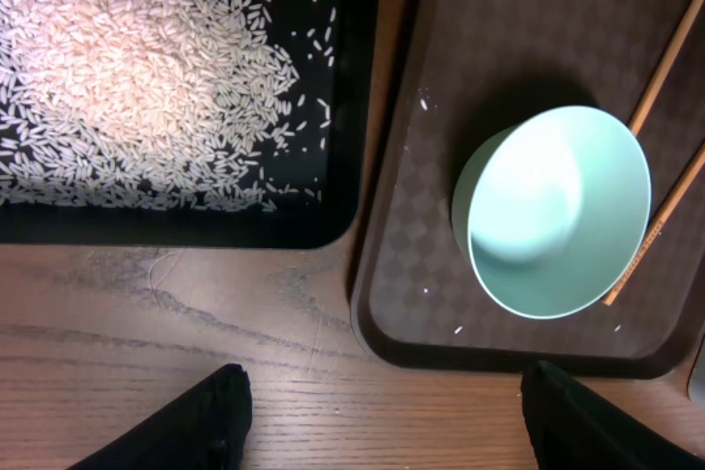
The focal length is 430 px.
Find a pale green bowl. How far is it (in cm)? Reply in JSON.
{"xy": [552, 188], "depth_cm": 27.1}
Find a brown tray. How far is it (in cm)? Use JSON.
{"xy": [517, 58], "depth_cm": 24.7}
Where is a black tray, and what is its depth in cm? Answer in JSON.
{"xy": [299, 227], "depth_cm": 22.2}
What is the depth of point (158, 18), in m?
0.192
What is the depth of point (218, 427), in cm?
8.7
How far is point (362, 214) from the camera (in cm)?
24.5
